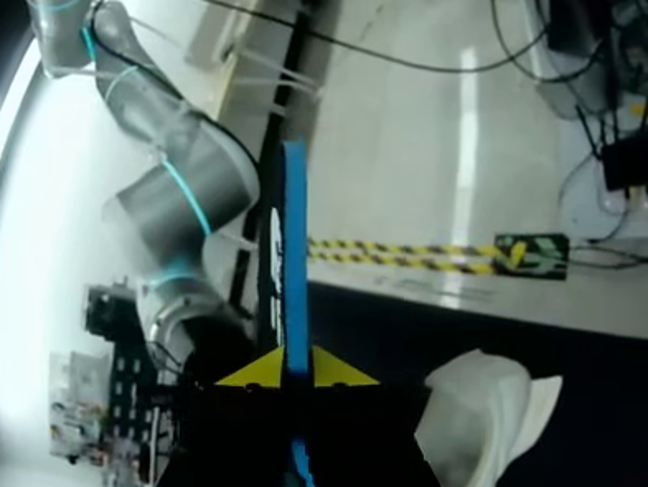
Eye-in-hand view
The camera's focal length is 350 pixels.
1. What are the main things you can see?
Grey robot arm, blue strip, yellow gripper tips, striped floor tape, cables, white object
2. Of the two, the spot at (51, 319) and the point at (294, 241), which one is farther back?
the spot at (51, 319)
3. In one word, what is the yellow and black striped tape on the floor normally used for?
Warning
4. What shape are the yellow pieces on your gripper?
They are triangular.
